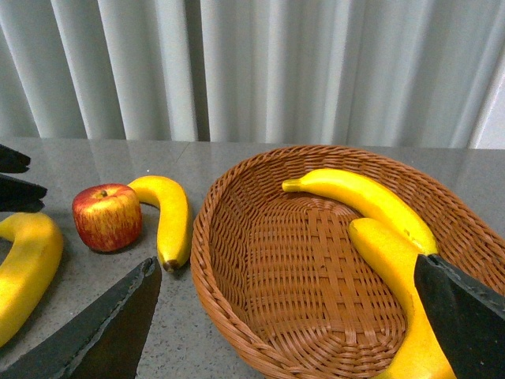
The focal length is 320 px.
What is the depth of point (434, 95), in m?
0.598
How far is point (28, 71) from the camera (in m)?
0.590
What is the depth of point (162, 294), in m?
0.291
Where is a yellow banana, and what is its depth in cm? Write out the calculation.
Position in the image: (358, 191)
Endpoints: (306, 175), (429, 230)
Size in the image = sqrt((429 - 306)^2 + (230 - 175)^2) = 135 px
Physical size: about 15.7 cm
Depth = focal length * physical size / size in the image = 320 * 15.7 / 135 = 37.2 cm
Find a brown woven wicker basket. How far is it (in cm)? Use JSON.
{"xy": [286, 288], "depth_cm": 28.7}
